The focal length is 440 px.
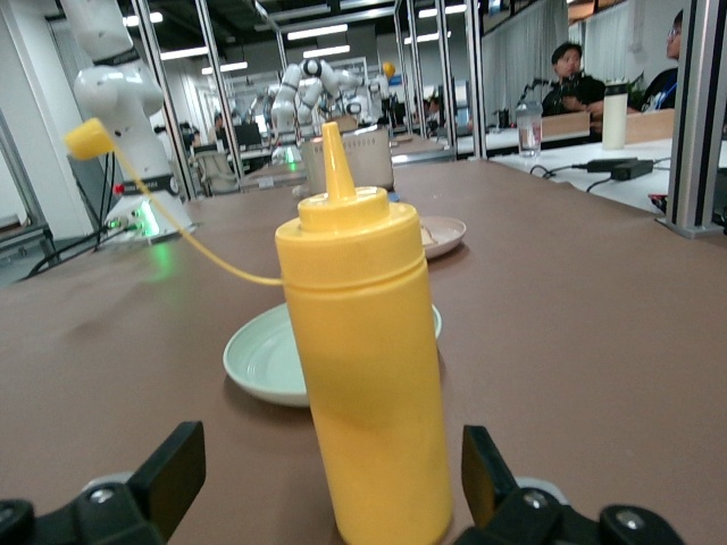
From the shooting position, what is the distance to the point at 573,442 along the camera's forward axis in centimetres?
26.7

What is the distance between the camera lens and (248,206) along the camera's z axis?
1378mm

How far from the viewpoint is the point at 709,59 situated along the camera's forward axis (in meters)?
0.523

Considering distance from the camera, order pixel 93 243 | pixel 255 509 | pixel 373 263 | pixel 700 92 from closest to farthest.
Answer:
1. pixel 373 263
2. pixel 255 509
3. pixel 700 92
4. pixel 93 243

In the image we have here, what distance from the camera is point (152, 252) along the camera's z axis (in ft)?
3.108

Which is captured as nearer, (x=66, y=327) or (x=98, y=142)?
(x=98, y=142)

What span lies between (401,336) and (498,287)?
14.10 inches

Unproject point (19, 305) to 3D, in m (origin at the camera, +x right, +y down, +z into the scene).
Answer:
(-0.565, 0.051, 0.709)

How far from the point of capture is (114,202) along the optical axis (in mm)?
1195

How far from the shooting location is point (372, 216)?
0.167 meters

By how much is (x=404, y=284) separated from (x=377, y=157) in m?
1.105

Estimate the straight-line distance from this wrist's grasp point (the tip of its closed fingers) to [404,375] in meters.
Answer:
0.037

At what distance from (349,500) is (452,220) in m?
0.578

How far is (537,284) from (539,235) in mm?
198

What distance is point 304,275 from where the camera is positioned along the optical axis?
0.167 metres

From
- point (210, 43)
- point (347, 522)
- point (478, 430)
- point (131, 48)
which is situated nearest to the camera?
point (478, 430)

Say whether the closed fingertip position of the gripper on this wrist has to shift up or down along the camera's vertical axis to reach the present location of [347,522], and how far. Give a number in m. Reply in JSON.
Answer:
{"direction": "down", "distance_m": 0.062}

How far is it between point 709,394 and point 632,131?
153.8 centimetres

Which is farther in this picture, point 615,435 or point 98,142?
point 615,435

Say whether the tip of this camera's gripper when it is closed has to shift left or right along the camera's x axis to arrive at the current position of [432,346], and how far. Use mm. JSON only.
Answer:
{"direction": "right", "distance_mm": 40}

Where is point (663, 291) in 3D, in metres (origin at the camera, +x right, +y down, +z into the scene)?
(0.302, 0.017, 0.442)

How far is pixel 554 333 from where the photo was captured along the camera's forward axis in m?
0.394

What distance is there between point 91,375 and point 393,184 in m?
1.004

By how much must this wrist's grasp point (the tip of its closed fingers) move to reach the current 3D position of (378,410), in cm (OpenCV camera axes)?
(1.6, -0.3, 2.0)

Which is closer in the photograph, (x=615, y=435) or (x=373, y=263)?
(x=373, y=263)

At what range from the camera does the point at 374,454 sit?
19.2cm

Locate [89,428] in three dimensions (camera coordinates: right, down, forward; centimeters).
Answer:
(-22.5, 12.5, 35.4)
